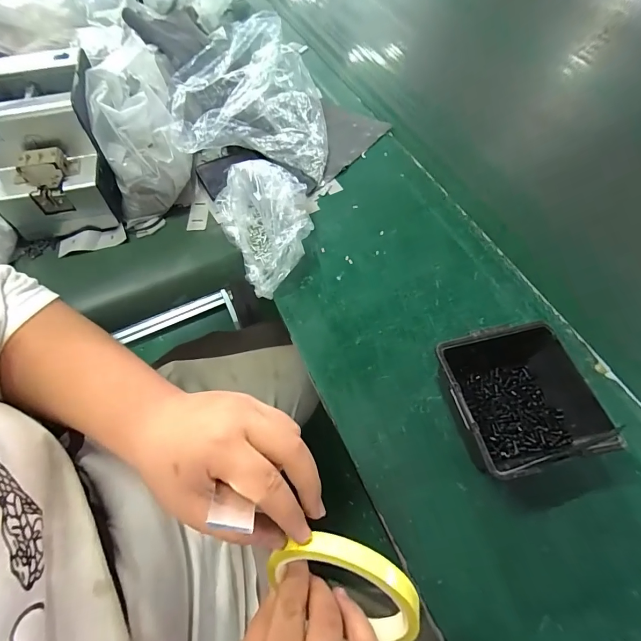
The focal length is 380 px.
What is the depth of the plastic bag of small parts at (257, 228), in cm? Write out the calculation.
Edge pixels: (262, 159), (262, 297)
True size ≈ 17.1 cm
Apparent size = 297 - 159 = 138 px
Distance from the camera = focal length × true size / apparent size = 380 × 17.1 / 138 = 47.1 cm
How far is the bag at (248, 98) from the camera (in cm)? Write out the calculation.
Edge pixels: (213, 32), (318, 184)
True size ≈ 26.3 cm
Apparent size = √((318 - 213)² + (184 - 32)²) = 185 px
Distance from the camera = focal length × true size / apparent size = 380 × 26.3 / 185 = 54.0 cm
